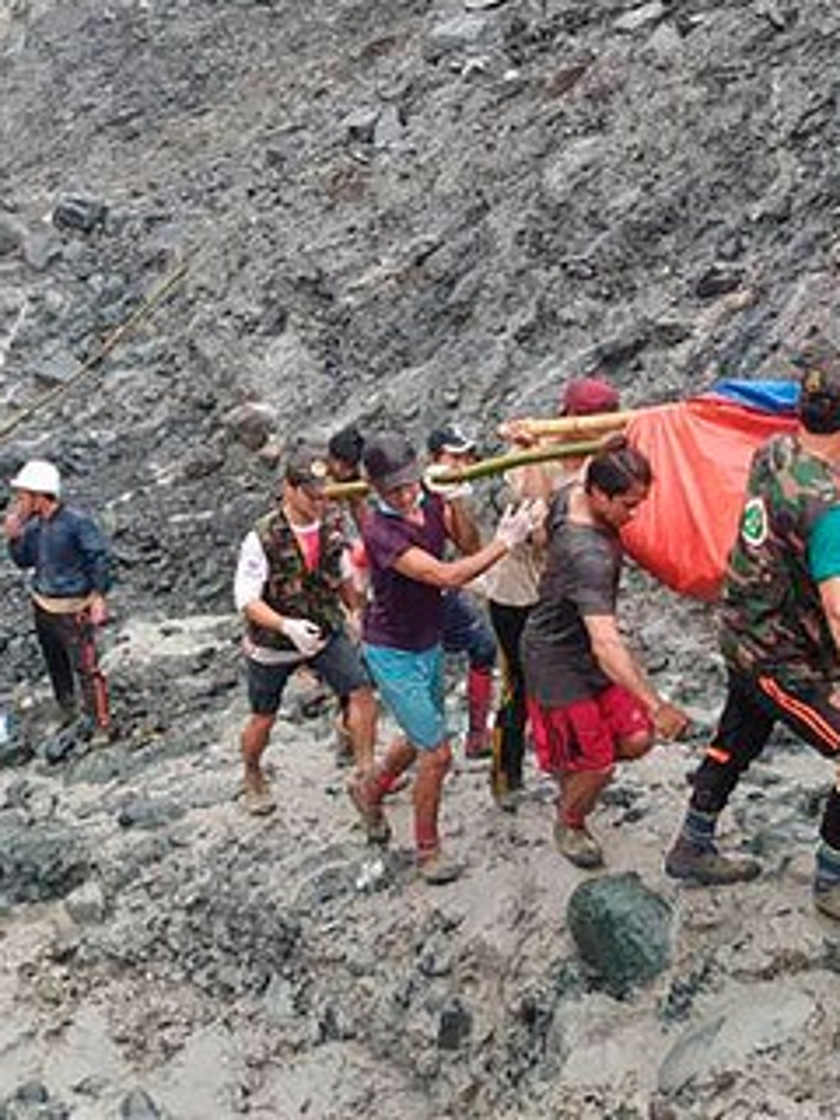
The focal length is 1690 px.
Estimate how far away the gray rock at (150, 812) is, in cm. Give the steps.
Opposite edges: (117, 814), (183, 814)
Real size ≈ 26.4 cm
Apparent size = 183 - 117 = 66 px
Depth = focal length · real size / apparent size = 1690 · 26.4 / 66 = 676.0 cm
